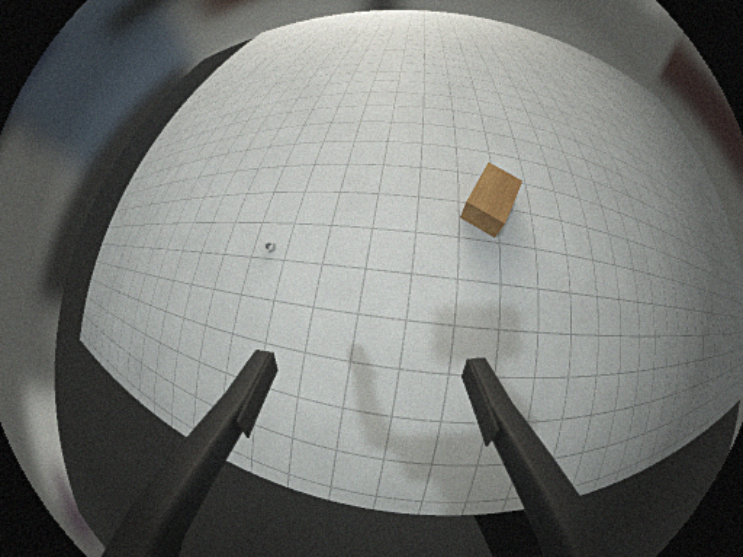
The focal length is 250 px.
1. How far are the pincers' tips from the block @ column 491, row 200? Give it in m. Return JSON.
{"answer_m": 0.160}
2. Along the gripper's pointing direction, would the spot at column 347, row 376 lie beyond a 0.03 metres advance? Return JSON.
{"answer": true}
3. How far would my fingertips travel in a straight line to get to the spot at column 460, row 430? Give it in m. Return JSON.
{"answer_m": 0.116}
